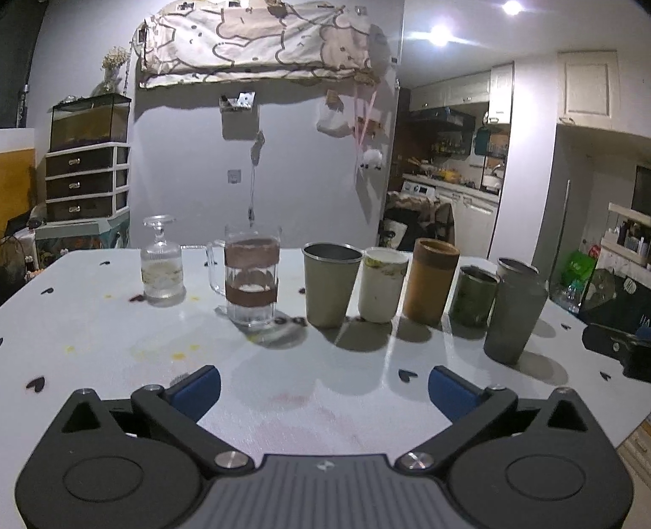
distance camera to the table at pixel (x=113, y=324) (mm) = 362
the spot at pixel (x=516, y=183) depth value (mm) = 1772
the spot at pixel (x=203, y=76) depth estimate (mm) = 1016
